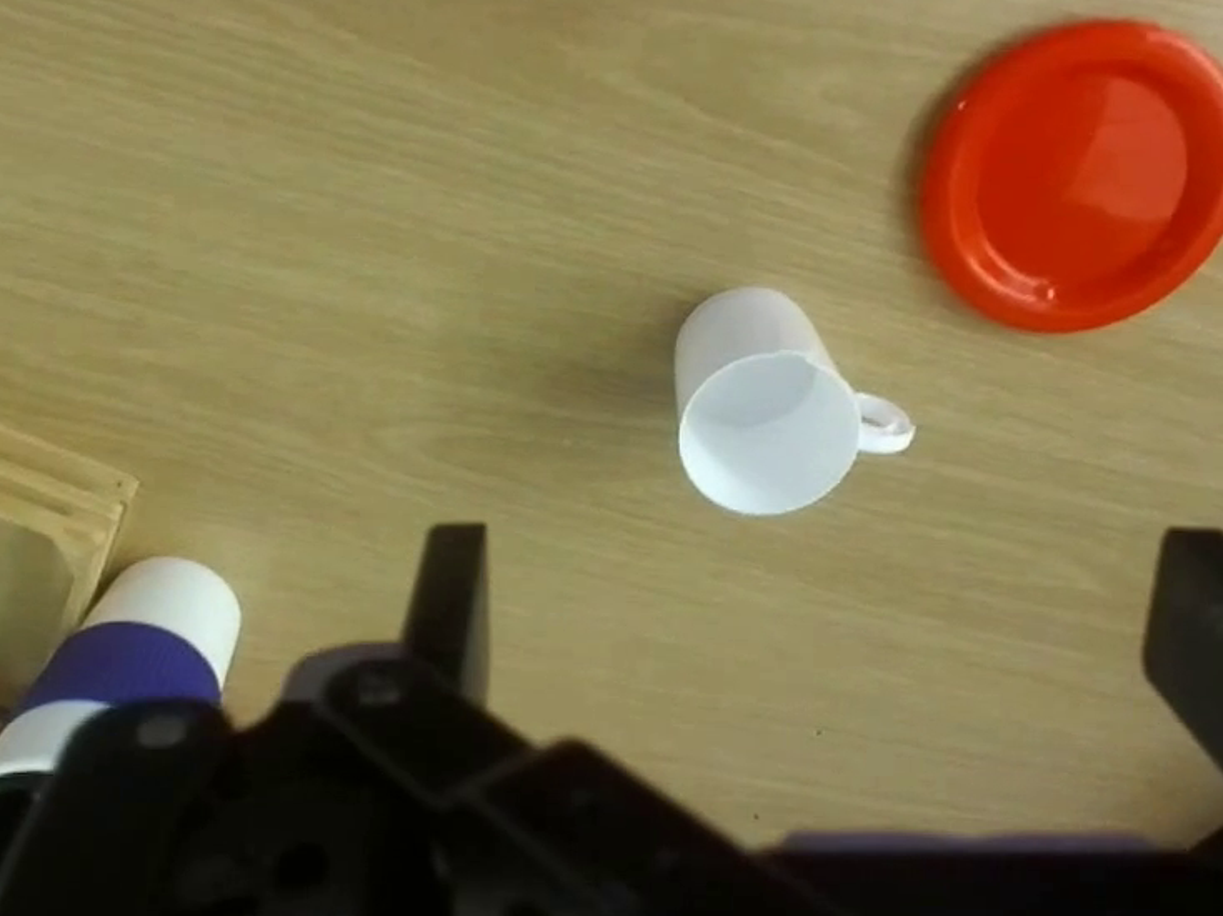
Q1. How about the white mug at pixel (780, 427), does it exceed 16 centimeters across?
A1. No

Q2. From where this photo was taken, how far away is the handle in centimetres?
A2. 52.8 centimeters

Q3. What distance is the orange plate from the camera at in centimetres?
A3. 51.9 centimeters

